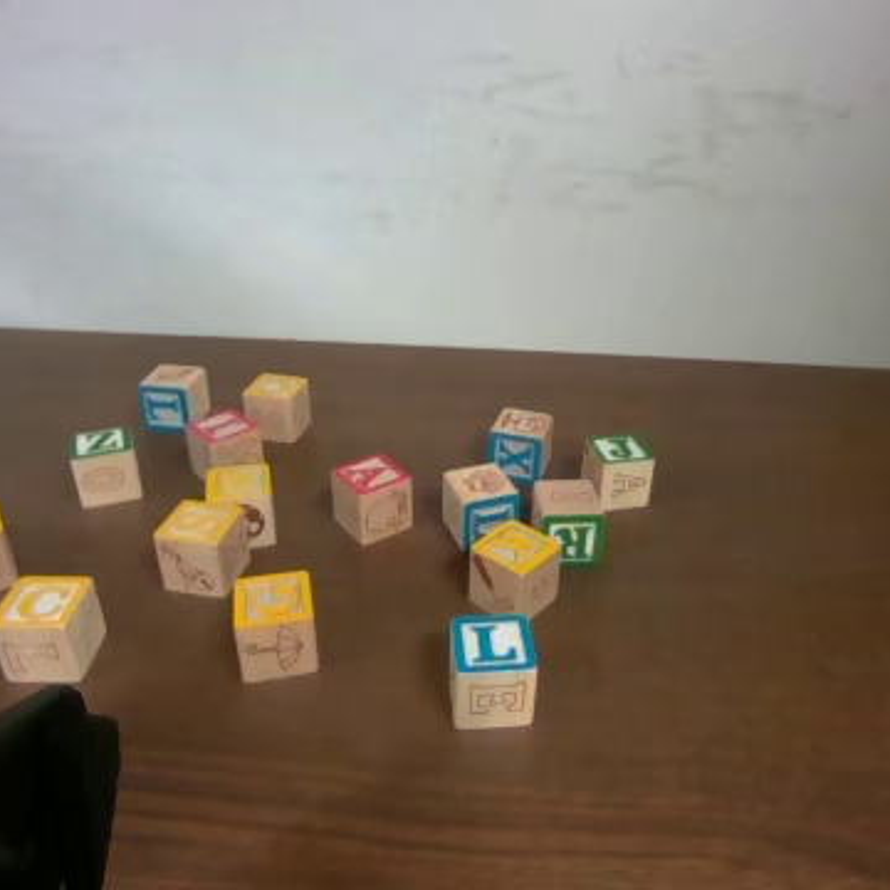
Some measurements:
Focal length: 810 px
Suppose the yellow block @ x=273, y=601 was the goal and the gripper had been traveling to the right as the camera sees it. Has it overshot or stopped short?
overshot
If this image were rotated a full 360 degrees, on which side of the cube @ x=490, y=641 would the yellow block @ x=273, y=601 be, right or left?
left
